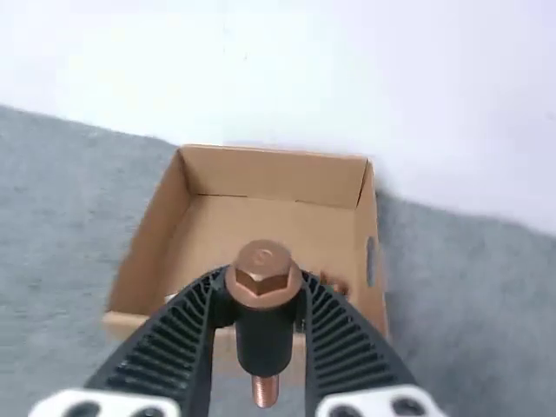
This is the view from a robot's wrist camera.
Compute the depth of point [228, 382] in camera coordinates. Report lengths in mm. roughly 300 mm
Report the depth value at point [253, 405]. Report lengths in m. roughly 0.291 m
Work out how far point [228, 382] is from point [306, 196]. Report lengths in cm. roughly 20.1 cm
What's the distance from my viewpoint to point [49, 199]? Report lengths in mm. roughly 420 mm
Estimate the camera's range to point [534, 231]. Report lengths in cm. roughly 41.9 cm
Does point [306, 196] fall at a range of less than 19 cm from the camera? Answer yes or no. no
